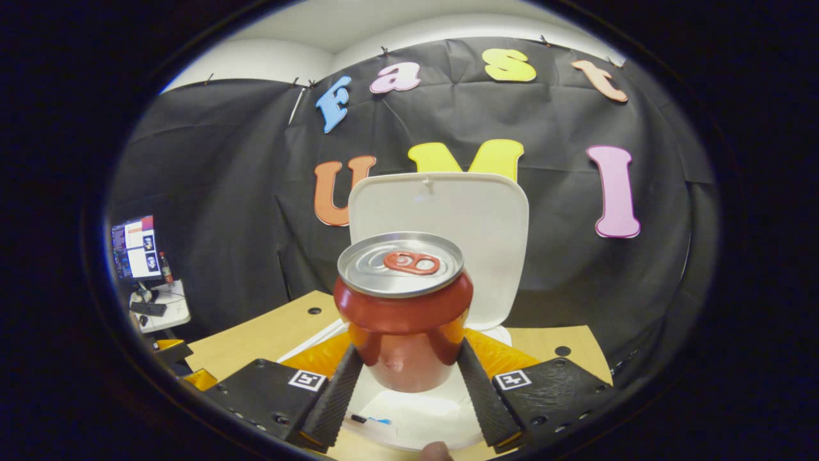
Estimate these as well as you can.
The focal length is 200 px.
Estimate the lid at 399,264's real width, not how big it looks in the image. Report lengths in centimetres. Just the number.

5.6

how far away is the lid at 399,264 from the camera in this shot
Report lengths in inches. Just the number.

3.4

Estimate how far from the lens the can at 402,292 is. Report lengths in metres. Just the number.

0.071

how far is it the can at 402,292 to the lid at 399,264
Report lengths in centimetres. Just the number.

1.8

